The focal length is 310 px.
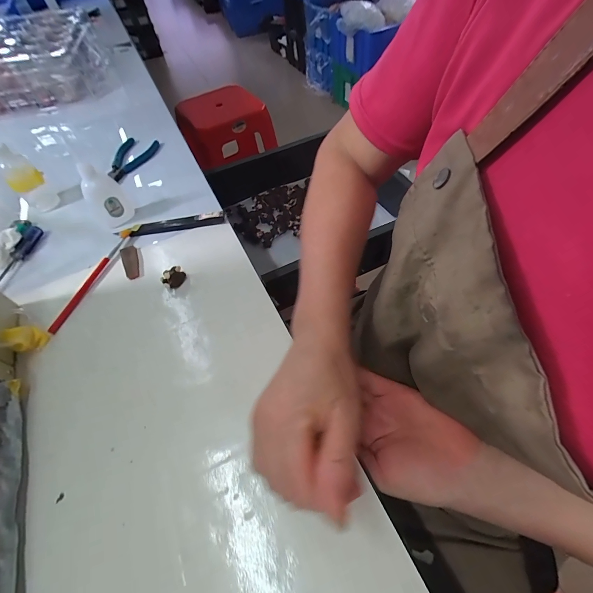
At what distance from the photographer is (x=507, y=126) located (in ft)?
0.518

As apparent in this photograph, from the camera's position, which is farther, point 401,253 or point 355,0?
point 355,0

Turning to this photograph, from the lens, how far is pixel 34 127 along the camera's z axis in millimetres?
617

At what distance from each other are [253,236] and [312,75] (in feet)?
5.669

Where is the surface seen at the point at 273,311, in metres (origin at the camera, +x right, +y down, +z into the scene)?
(-0.023, 0.016, 0.316)

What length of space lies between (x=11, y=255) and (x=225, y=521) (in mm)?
389

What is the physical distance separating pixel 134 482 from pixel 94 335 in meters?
0.145

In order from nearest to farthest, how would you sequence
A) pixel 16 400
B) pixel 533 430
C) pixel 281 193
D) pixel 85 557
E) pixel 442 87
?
pixel 533 430
pixel 442 87
pixel 85 557
pixel 16 400
pixel 281 193

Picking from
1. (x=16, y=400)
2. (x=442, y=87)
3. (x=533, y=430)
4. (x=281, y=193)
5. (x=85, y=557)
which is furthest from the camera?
(x=281, y=193)

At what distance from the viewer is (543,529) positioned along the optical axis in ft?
0.683

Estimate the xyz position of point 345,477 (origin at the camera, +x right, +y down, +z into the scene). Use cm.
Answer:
(2.6, 9.7, 16.8)

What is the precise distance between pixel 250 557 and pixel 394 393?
0.154 metres

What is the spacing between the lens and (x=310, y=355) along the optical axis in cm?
21.2

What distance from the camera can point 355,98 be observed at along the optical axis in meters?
0.278

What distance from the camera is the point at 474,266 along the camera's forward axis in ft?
0.547

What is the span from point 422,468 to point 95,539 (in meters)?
0.244

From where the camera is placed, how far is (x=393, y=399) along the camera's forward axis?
263 mm

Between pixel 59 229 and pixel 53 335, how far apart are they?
17.3 centimetres

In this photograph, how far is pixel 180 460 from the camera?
27.8 centimetres

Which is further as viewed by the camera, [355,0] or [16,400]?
[355,0]

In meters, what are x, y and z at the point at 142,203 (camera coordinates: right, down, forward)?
(-0.210, -0.126, 0.427)

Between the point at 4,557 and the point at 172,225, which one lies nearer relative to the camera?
the point at 4,557

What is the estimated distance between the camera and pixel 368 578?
19.0 cm
